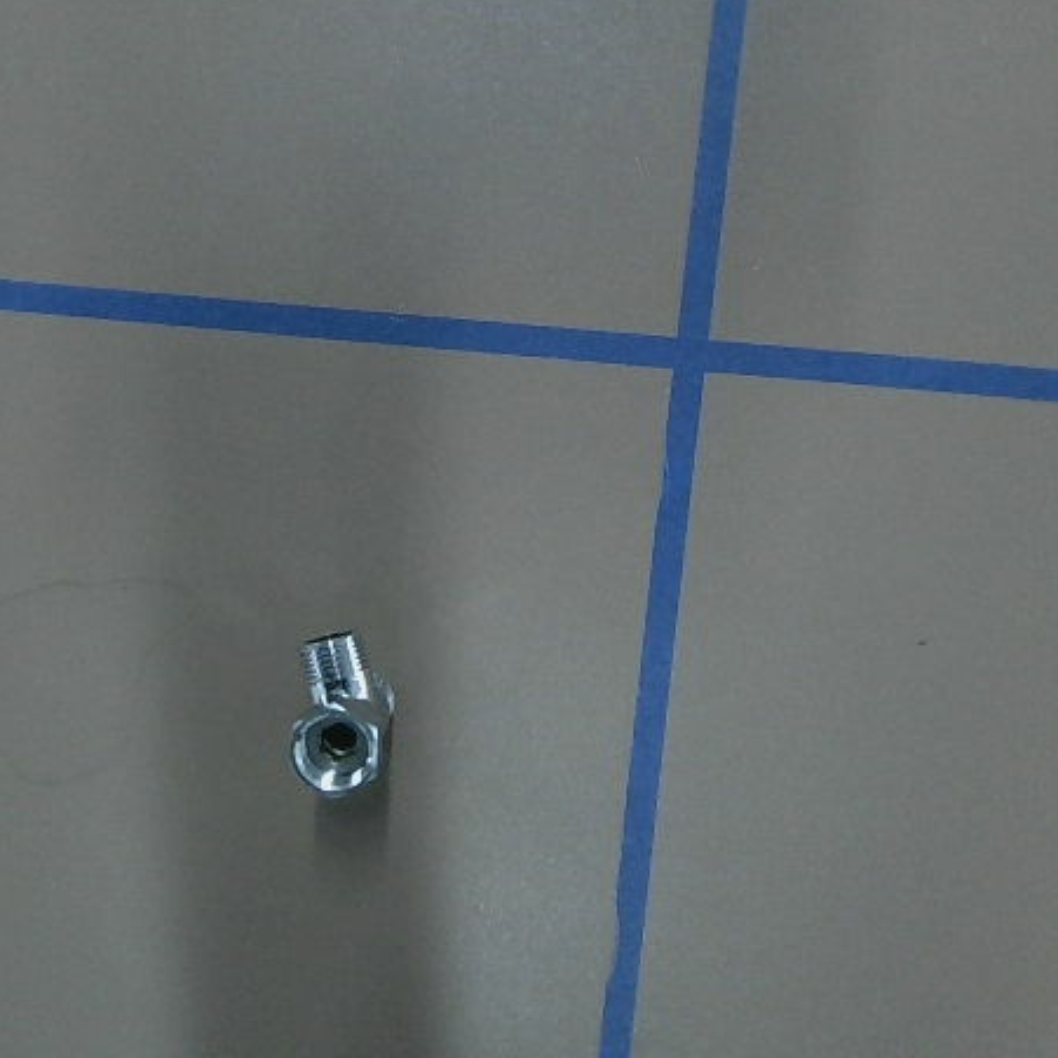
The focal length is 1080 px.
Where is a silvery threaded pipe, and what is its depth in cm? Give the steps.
Position in the image: (338, 747)
Opposite edges: (335, 797), (351, 633)
Apparent span = sqrt((351 - 335)^2 + (797 - 633)^2) = 165 px
Physical span: about 4.7 cm
Distance from the camera = focal length * physical span / apparent span = 1080 * 4.7 / 165 = 30.8 cm
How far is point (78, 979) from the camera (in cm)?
36.9
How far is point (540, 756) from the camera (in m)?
0.354
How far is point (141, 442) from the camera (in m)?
0.358
